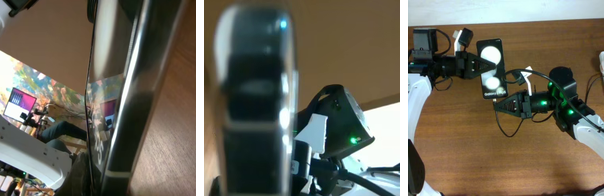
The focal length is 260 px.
Give me the depth of the phone at (255, 106). (Unit: mm) Roughly is fine.
49 millimetres

Give me the depth of the point at (391, 89). (Unit: mm) Roughly is fine.
958 millimetres

Give me the depth of the point at (367, 44). (Unit: mm) Roughly is fine.
900 millimetres

